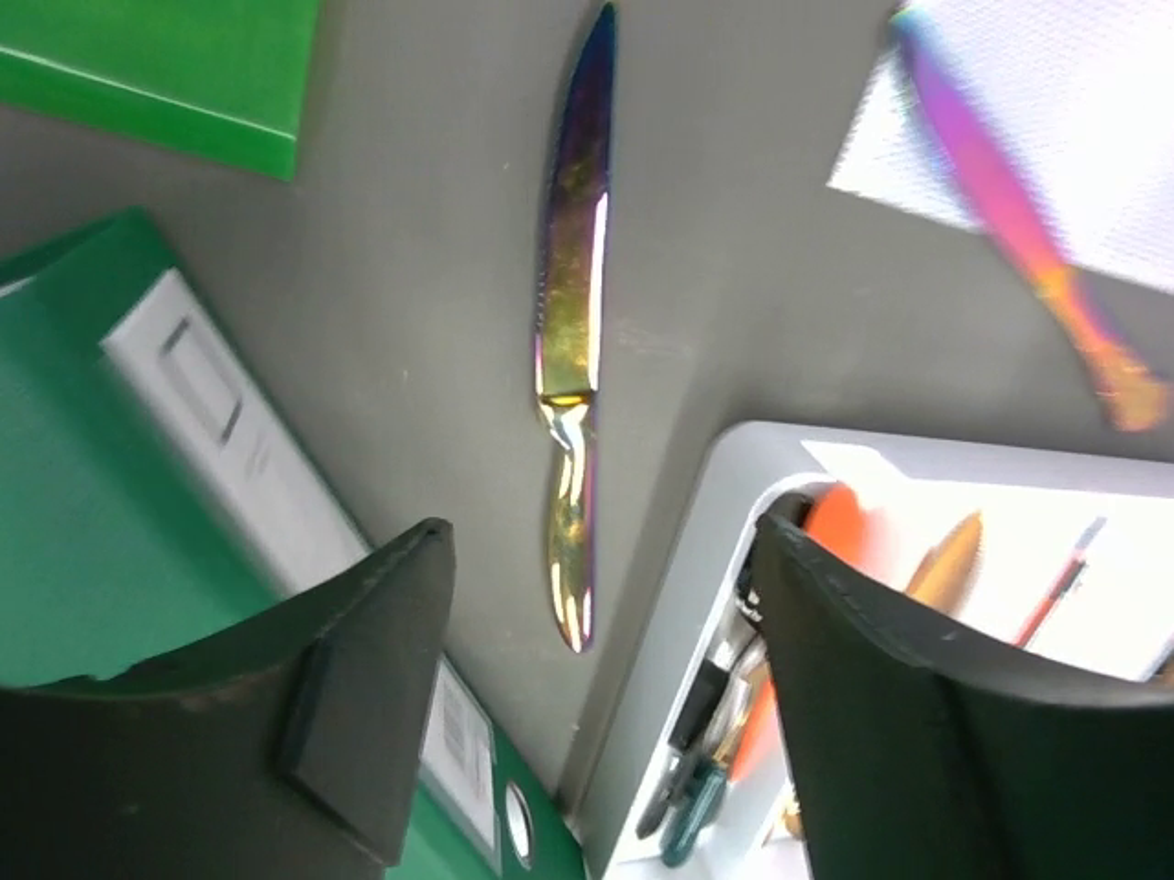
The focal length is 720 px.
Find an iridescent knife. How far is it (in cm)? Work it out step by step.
Position in the image: (576, 197)
Endpoints: (536, 325), (598, 328)
Size in pixels = sqrt((598 - 536)^2 + (328 - 325)^2) = 62 px
True size ≈ 1.8 cm
Depth = focal length * true size / size in pixels = 720 * 1.8 / 62 = 20.9 cm
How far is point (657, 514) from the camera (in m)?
0.261
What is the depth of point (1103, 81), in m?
0.221
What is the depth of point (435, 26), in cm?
16.8
